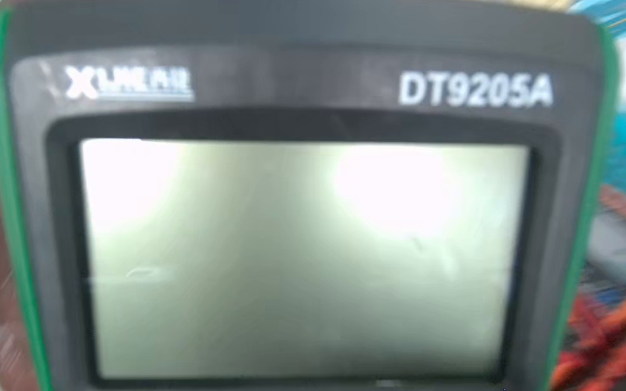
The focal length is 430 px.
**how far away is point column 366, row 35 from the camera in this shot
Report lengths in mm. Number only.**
54

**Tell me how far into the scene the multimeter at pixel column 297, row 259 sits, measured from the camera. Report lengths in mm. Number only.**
61

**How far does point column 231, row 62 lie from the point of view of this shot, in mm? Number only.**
52

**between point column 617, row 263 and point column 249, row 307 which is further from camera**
point column 617, row 263

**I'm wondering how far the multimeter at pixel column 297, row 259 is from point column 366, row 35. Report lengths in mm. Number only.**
29

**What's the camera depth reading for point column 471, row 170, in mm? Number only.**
60

